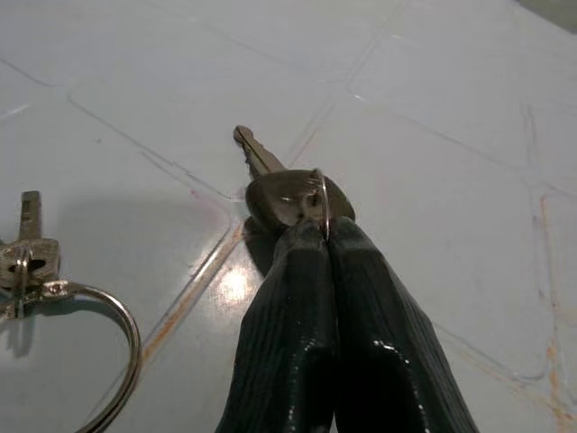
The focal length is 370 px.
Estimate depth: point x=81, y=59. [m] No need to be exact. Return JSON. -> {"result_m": 0.17}
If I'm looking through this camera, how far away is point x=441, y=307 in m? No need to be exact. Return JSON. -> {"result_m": 0.12}
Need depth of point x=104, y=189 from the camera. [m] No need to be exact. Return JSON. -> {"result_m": 0.13}
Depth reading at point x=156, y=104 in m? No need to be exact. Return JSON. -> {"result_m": 0.16}
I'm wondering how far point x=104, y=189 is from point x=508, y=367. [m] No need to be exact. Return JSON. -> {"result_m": 0.14}
